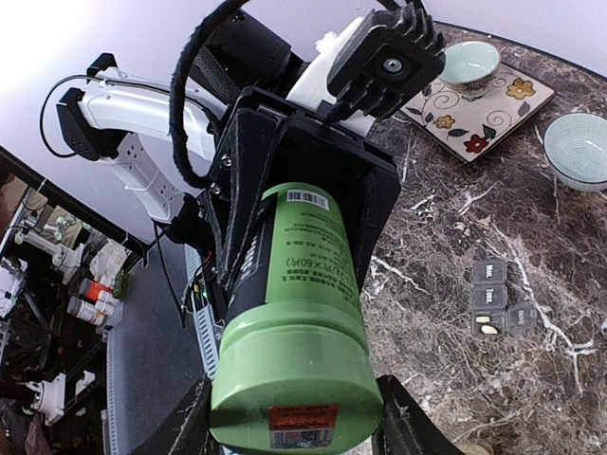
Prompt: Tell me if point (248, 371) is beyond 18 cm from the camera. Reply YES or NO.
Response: NO

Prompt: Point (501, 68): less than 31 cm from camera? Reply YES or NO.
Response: NO

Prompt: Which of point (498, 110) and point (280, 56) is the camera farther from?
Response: Probably point (498, 110).

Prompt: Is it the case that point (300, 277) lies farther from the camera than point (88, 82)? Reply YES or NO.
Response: NO

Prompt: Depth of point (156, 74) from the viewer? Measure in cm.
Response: It's 61.5 cm away.

